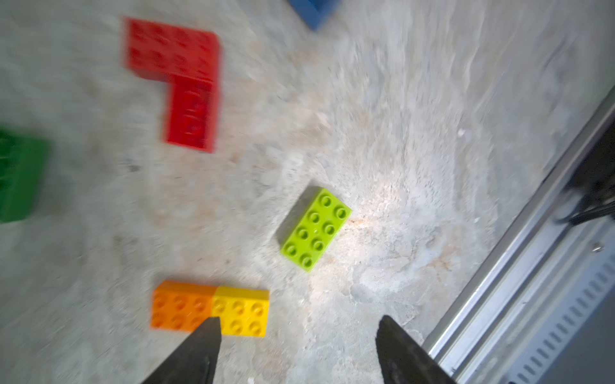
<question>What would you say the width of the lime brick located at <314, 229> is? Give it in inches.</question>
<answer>1.4</answer>
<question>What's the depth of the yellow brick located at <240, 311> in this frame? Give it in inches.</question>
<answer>7.2</answer>
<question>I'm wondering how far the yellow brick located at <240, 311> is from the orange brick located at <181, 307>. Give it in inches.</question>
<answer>1.9</answer>
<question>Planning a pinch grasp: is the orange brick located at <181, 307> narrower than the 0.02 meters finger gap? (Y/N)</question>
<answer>N</answer>
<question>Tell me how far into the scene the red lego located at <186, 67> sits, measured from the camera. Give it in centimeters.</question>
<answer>15.4</answer>
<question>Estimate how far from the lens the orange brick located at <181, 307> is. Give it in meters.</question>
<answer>0.176</answer>
